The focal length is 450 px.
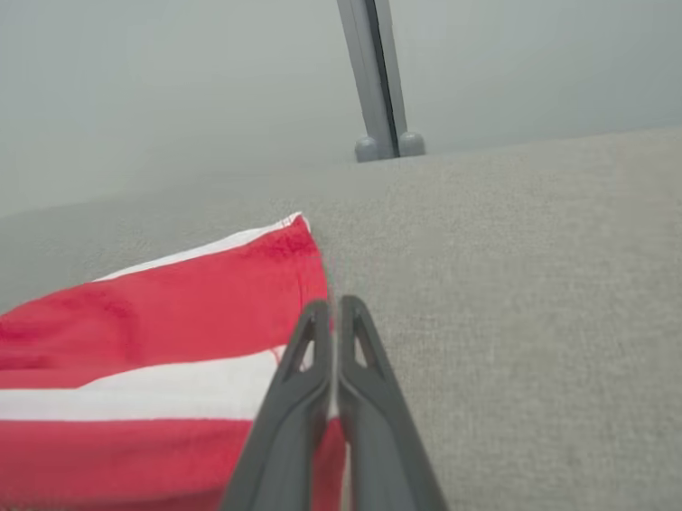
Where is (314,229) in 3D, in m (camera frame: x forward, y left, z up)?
(0.341, 0.021, 0.020)

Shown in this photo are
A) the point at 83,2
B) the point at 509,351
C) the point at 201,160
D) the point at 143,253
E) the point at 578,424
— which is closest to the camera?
the point at 578,424

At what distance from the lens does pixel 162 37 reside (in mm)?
696

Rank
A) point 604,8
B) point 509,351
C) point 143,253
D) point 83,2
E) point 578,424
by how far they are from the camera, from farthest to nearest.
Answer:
point 83,2 → point 604,8 → point 143,253 → point 509,351 → point 578,424

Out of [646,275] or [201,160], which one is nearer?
[646,275]

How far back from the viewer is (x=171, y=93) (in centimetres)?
75.8

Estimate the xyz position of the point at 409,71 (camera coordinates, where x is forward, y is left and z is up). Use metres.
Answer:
(0.668, -0.099, 0.271)

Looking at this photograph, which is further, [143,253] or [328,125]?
[328,125]

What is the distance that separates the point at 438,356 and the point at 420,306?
3.6 cm

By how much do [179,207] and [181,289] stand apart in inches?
6.45

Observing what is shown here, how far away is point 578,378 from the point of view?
7.88 inches

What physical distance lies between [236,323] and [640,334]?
0.690 feet

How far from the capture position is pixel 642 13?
563 millimetres

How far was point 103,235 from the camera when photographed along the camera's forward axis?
0.43 m

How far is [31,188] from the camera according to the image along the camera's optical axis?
3.175 feet

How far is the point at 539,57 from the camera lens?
2.033 ft

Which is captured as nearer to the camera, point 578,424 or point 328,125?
point 578,424

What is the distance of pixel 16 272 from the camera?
0.41 metres

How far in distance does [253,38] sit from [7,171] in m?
0.67

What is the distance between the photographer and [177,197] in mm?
467

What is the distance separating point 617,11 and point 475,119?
214 millimetres

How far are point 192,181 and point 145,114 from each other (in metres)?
0.15

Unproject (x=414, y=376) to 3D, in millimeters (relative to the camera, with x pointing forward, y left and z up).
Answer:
(219, -36, -60)
